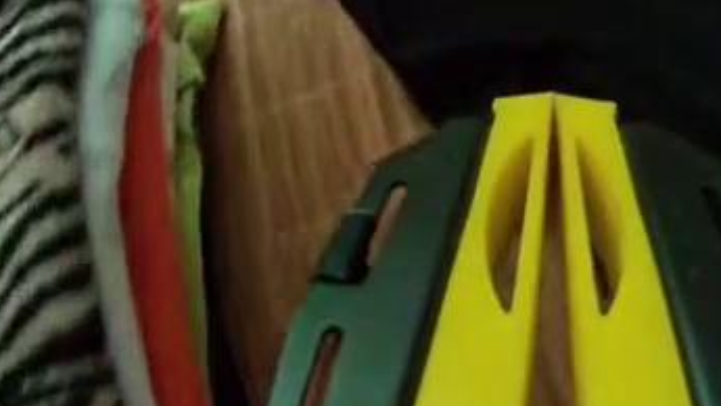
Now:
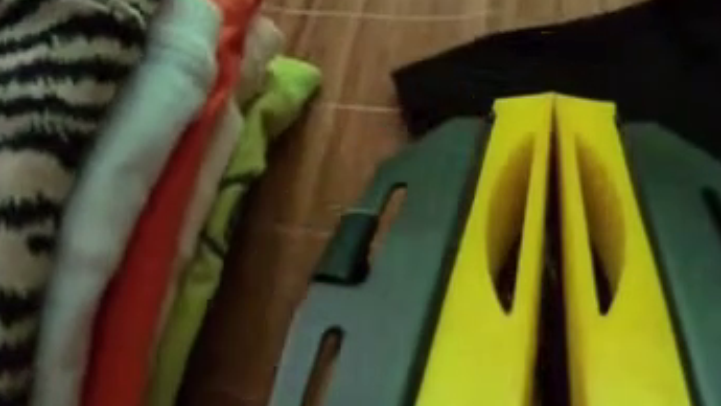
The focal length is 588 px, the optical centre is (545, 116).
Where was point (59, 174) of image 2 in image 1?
[63, 98]
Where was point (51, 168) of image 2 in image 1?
[57, 95]
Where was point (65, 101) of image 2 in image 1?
[50, 50]
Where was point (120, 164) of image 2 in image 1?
[102, 83]
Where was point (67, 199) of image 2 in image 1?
[75, 115]
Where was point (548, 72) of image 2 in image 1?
out of view
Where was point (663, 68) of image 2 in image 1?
out of view
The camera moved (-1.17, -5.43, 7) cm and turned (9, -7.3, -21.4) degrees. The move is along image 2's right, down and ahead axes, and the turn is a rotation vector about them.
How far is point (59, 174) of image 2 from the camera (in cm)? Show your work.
Match in image 1: (63, 98)
Lens distortion: too large to triangulate
Estimated depth ≈ 12.7 cm
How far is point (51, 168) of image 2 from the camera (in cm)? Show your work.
Match in image 1: (57, 95)
Lens distortion: too large to triangulate
Estimated depth ≈ 12.5 cm
